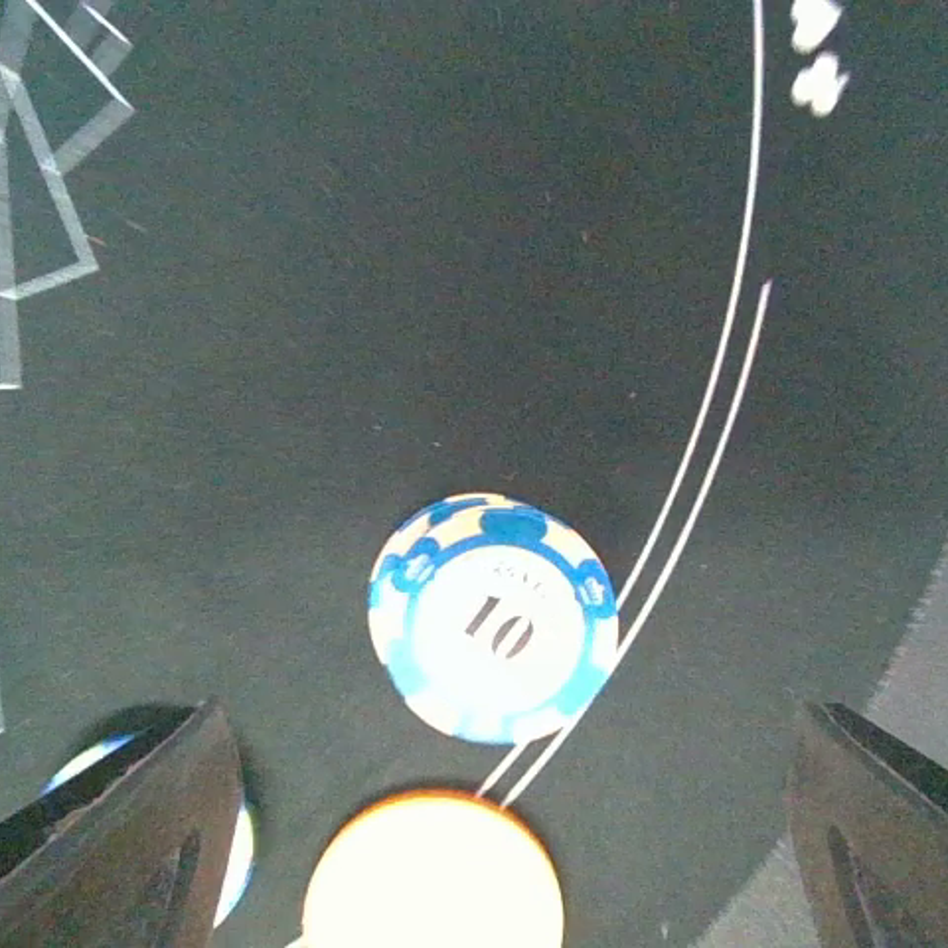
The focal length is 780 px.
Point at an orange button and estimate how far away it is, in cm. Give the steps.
Pixel: (437, 871)
Opposite edges: (315, 868), (553, 868)
Apparent size = 553 - 315 = 238 px
Real size ~ 4.5 cm
Distance = focal length * real size / apparent size = 780 * 4.5 / 238 = 14.7 cm
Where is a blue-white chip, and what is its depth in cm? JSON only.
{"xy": [494, 617], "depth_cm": 13.6}
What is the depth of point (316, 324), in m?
0.140
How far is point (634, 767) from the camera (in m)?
0.147
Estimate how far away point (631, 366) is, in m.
0.141
